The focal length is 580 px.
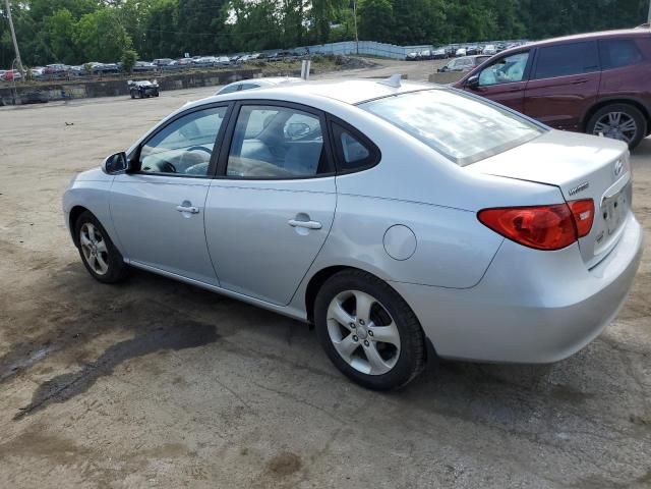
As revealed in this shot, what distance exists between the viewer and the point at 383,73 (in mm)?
51719

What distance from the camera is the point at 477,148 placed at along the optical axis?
3.09m

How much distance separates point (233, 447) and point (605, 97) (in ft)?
25.7

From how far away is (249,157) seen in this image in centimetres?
363

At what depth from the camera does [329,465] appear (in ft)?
8.84

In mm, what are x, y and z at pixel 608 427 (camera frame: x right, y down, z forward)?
(1357, 875, 2785)

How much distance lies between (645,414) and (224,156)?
277 centimetres

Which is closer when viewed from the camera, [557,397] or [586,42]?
[557,397]

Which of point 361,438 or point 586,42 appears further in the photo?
point 586,42

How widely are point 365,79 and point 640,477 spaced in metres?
2.71

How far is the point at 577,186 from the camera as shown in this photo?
2654 millimetres

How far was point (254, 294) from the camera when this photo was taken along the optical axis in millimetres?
3699

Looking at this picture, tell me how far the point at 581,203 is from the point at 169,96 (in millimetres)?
40853

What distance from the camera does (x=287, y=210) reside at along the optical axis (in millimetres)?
3260

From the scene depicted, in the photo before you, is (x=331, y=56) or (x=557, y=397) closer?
(x=557, y=397)

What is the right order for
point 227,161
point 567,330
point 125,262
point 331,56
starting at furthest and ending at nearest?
1. point 331,56
2. point 125,262
3. point 227,161
4. point 567,330

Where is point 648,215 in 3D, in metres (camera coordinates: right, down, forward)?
(3.26, -0.29, 5.87)

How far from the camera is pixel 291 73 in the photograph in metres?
55.1

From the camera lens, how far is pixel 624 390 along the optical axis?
120 inches

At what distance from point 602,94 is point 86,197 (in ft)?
23.8

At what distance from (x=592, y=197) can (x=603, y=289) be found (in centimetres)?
44

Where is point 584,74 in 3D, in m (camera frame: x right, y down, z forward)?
(3.82, -2.50, 8.58)

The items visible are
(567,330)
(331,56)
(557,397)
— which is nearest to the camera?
(567,330)
